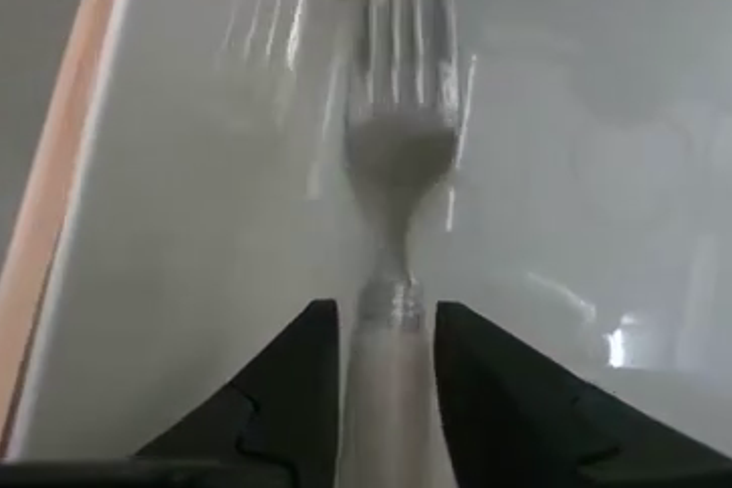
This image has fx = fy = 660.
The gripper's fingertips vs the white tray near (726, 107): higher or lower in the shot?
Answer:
lower
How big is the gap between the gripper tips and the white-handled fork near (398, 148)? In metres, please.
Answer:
0.034 metres
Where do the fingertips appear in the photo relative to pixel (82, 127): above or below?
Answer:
below
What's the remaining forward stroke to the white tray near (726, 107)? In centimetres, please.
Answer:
2.5 centimetres
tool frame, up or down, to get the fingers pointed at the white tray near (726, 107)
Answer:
up
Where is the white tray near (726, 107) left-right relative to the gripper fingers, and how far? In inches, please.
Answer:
right: 2.5 inches
